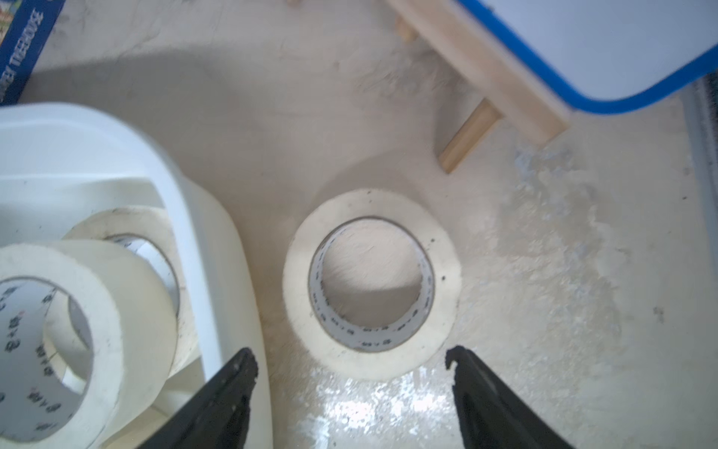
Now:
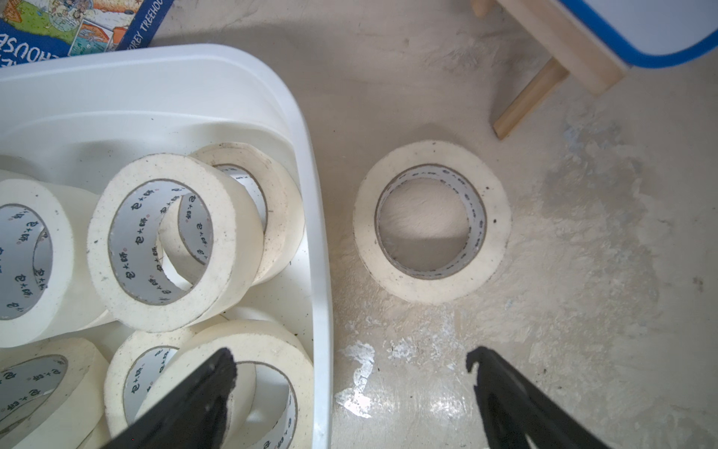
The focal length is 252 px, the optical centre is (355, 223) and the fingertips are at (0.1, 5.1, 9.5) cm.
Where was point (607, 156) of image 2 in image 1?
[560, 184]
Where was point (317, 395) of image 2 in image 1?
out of view
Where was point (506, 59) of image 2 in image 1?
[448, 80]
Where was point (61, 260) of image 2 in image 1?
out of view
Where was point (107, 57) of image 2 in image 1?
out of view
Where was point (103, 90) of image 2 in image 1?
out of view
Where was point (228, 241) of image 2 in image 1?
[112, 351]
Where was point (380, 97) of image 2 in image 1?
[311, 131]
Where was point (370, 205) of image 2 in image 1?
[301, 270]
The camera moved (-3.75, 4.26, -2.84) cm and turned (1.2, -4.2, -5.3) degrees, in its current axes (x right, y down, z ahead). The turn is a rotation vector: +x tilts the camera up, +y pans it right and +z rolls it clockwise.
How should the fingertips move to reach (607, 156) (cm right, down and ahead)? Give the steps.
In image 1: (560, 184)
Lens distortion: small
Corrected for the turn = (560, 184) rotated by (-1.2, 4.2, 5.3) degrees = (595, 208)
Parallax in y = 208 − 156 = 52 px
Pixels from centre = 208 − 223 = -15 px
Depth = (focal length × move down − pixels from centre × move ahead) / parallax = (252 × 4.26 − (-15) × (-2.84)) / 52 = (1073.52 − 42.6) / 52 = 1030.92 / 52 = 19.8 cm
Right of the camera ≈ 19.9 cm
Down from the camera ≈ -4.9 cm
Offset = (right, down, depth) − fingertips = (19.9, -4.9, 19.8) − (0.1, 5.1, 9.5) = (19.8, -10.0, 10.3) cm
Would closing now pinch that exact spot? no
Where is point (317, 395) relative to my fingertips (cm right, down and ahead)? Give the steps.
In image 1: out of view, so can't triangulate
Depth by eye ≈ 13.7 cm
Right of the camera ≈ -2.1 cm
Down from the camera ≈ 8.7 cm
Offset = (right, down, depth) − fingertips = (-2.1, 8.7, 13.7) − (0.1, 5.1, 9.5) = (-2.2, 3.6, 4.2) cm
Would closing now pinch that exact spot? no
